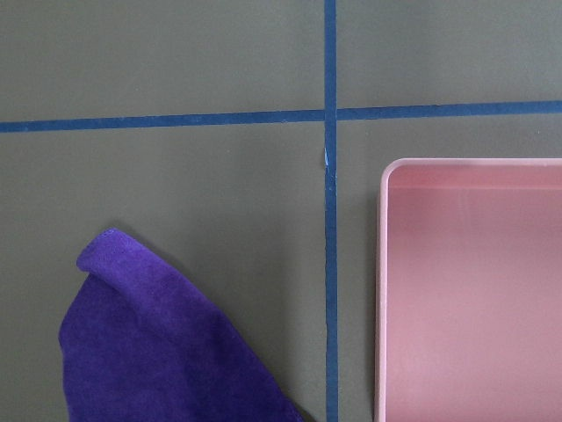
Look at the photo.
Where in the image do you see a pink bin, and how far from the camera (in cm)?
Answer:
x=383, y=290, 24.8cm
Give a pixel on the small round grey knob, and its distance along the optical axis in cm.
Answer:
Small round grey knob not found.
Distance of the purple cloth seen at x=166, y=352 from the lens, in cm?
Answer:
34.8cm.
